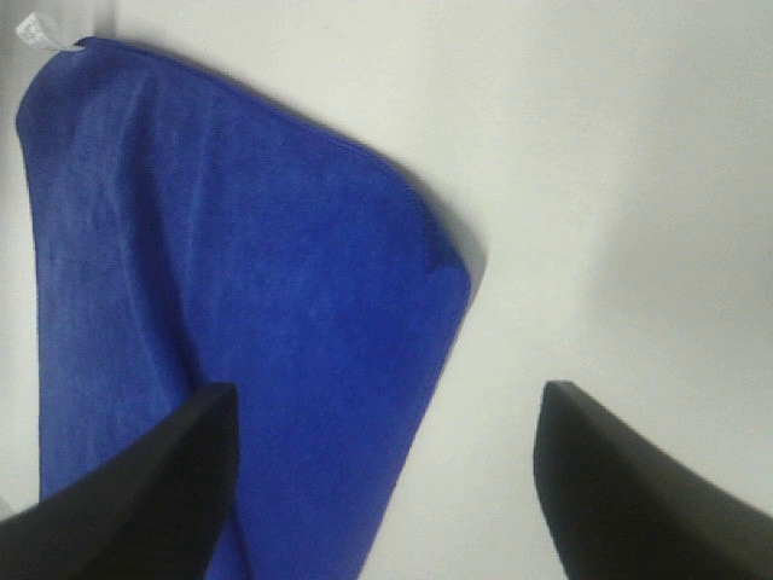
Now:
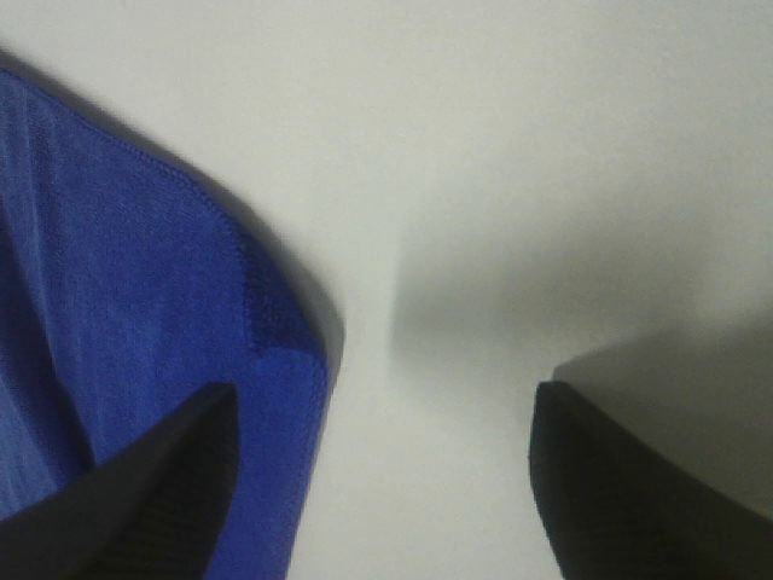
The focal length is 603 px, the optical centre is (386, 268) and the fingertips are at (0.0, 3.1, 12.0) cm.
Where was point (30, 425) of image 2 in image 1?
[155, 355]
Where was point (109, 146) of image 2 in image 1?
[293, 132]
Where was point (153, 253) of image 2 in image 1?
[319, 214]
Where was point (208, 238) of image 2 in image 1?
[378, 198]
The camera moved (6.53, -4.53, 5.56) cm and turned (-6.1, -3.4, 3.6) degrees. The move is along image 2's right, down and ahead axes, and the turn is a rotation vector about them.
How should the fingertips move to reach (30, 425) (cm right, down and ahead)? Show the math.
In image 1: (155, 355)
Lens distortion: small
Without the rotation = (155, 355) rotated by (6.1, 3.4, -3.6) degrees = (201, 302)
Disparity in x = 201 − 30 = 171 px
Pixels from centre = 201 − 386 = -185 px
Depth = (focal length × move right − pixels from centre × move ahead) ÷ disparity = (603 × 6.53 − (-185) × 5.56) ÷ 171 = (3937.59 − (-1028.6)) ÷ 171 = 4966.19 ÷ 171 = 29.0 cm
Right of the camera ≈ -16.9 cm
Down from the camera ≈ 7.5 cm
Offset = (right, down, depth) − fingertips = (-16.9, 7.5, 29.0) − (0.0, 3.1, 12.0) = (-16.9, 4.4, 17.0) cm
If I closed now, would that point be between the fingertips? no
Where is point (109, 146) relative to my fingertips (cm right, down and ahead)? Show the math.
In image 1: (293, 132)
Lens distortion: small
Without the rotation = (293, 132) rotated by (6.1, 3.4, -3.6) degrees = (317, 69)
Disparity in x = 317 − 109 = 208 px
Pixels from centre = 317 − 386 = -69 px
Depth = (focal length × move right − pixels from centre × move ahead) ÷ disparity = (603 × 6.53 − (-69) × 5.56) ÷ 208 = (3937.59 − (-383.64)) ÷ 208 = 4321.23 ÷ 208 = 20.8 cm
Right of the camera = (x − centre x) × depth ÷ focal length = (109 − 386) × 20.8 ÷ 603 = -9.6 cm
Down from the camera = (y − centre y) × depth ÷ focal length = (146 − 268) × 20.8 ÷ 603 = -4.2 cm
Offset = (right, down, depth) − fingertips = (-9.6, -4.2, 20.8) − (0.0, 3.1, 12.0) = (-9.6, -7.3, 8.8) cm
If I closed now, would that point be between the fingertips? no
